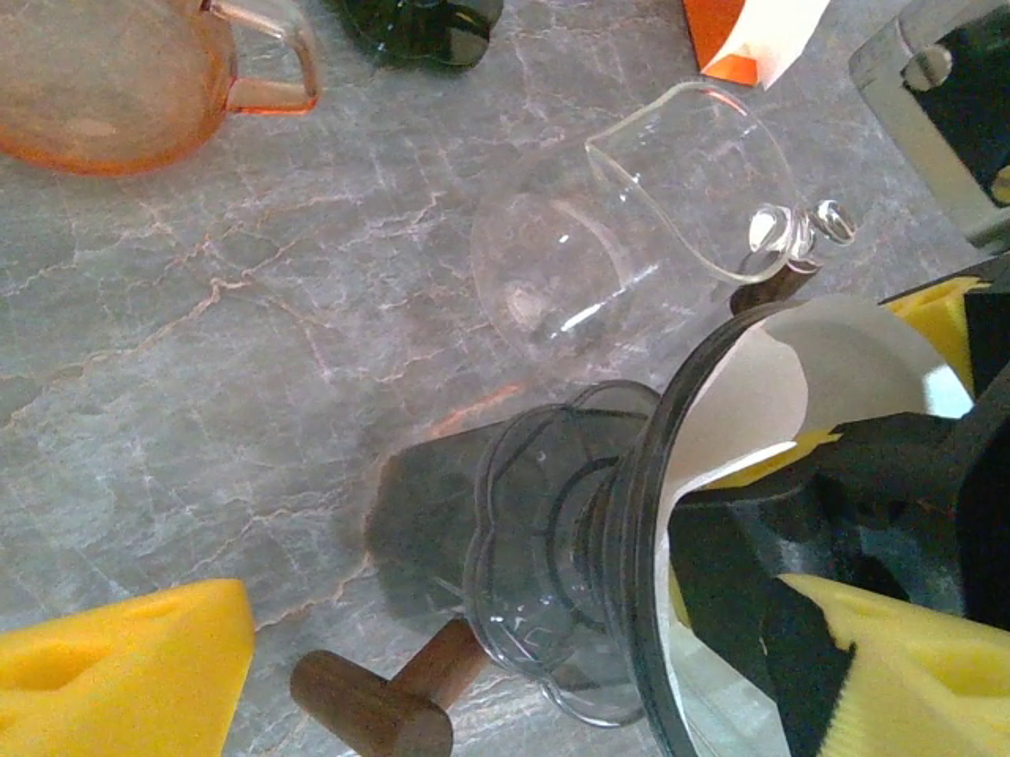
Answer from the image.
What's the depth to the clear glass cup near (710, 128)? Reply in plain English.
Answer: Depth: 0.23 meters.
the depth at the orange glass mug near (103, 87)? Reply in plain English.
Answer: Somewhere near 0.23 meters.
